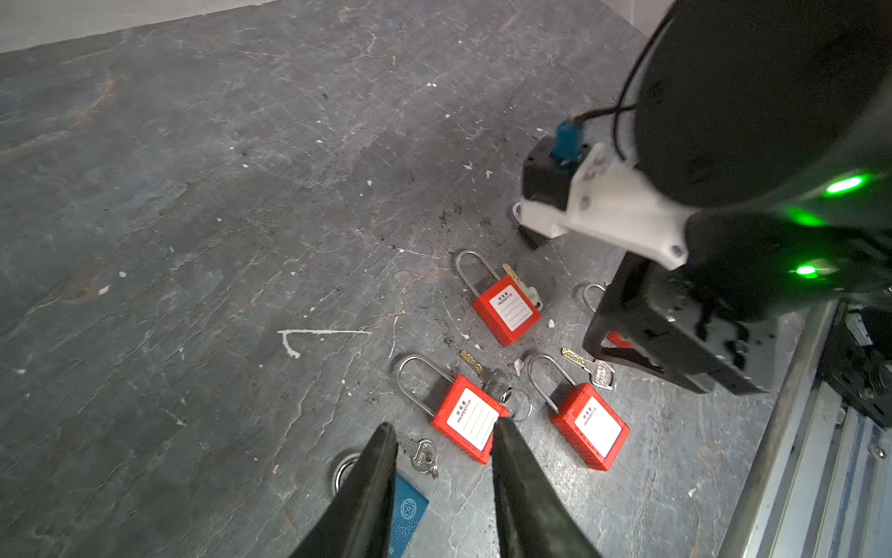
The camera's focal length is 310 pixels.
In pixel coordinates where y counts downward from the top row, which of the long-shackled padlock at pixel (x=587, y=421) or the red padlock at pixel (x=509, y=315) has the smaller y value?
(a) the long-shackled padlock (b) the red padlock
b
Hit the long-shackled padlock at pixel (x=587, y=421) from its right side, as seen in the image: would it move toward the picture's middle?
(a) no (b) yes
b
